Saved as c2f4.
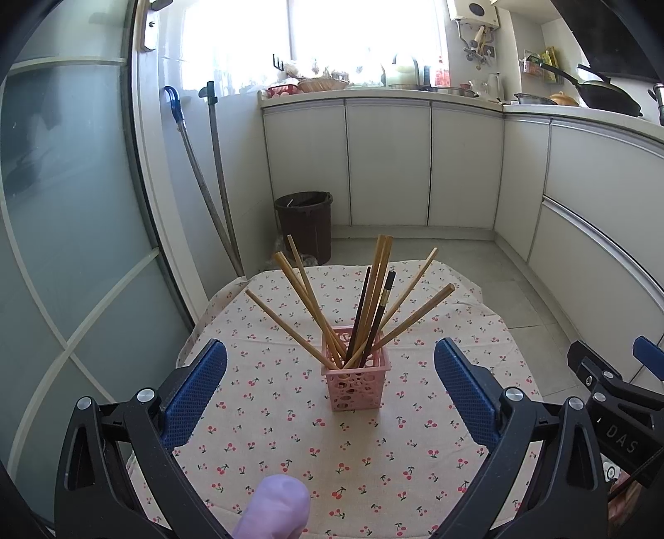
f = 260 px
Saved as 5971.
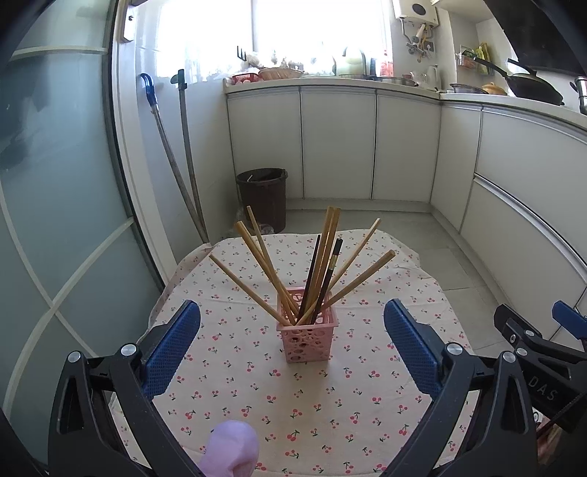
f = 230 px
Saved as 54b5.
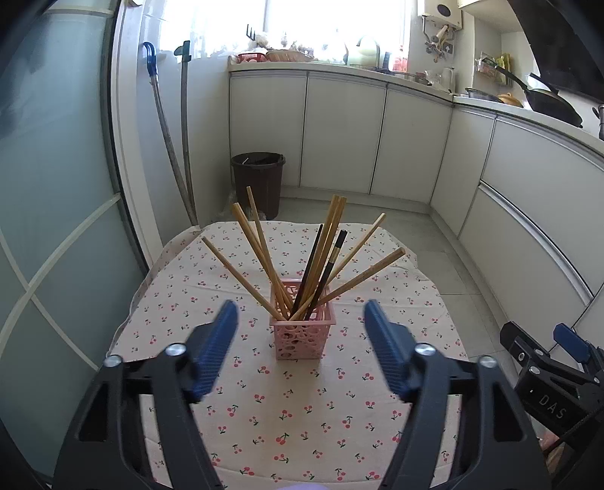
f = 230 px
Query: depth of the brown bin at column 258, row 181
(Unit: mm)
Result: Around 985 mm
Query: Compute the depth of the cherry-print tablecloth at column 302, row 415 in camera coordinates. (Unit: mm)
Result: Around 245 mm
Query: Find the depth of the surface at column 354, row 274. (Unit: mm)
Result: Around 464 mm
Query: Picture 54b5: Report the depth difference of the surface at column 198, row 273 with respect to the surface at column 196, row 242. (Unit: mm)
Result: Around -90 mm
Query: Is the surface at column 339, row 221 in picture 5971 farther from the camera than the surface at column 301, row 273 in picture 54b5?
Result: Yes
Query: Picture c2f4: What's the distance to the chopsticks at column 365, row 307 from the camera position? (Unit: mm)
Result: Around 299 mm
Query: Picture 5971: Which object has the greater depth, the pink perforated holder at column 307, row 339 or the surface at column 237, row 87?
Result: The surface at column 237, row 87
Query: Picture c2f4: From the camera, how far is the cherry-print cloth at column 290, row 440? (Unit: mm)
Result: Around 281 mm
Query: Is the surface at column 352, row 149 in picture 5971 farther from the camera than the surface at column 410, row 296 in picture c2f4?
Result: Yes
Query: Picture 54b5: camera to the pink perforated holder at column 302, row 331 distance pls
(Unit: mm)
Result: Around 270 mm
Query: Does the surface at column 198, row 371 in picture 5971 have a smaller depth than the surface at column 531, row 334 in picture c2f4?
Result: Yes
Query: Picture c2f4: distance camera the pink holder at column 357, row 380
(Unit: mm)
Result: Around 274 mm
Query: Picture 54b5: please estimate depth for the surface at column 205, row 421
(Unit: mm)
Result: Around 218 mm
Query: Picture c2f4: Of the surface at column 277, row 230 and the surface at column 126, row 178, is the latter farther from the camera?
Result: No
